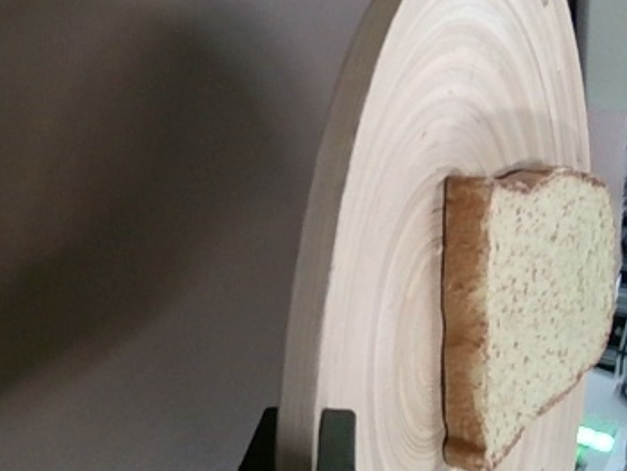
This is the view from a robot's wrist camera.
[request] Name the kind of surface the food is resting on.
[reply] A round, light wooden surface
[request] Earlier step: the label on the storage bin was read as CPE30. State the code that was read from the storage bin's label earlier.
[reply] The storage bin's label was read as CPE30.
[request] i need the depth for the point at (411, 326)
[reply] 236 mm
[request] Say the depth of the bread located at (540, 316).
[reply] 282 mm
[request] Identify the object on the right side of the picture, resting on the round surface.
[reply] It is a slice of bread with a brown crust.
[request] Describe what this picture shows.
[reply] A slice of bread rests on a round, light wooden board or table, seen sideways, with dark gripper tips at the bottom edge and a plain grey-brown area on the left.
